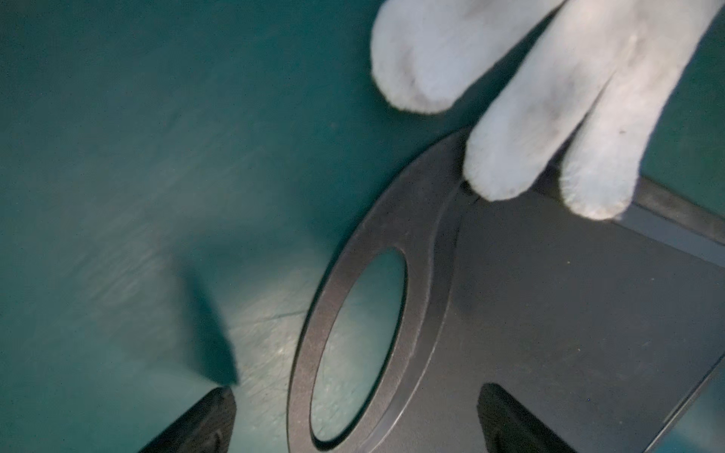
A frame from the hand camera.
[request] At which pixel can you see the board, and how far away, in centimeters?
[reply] (549, 313), 12.3 cm
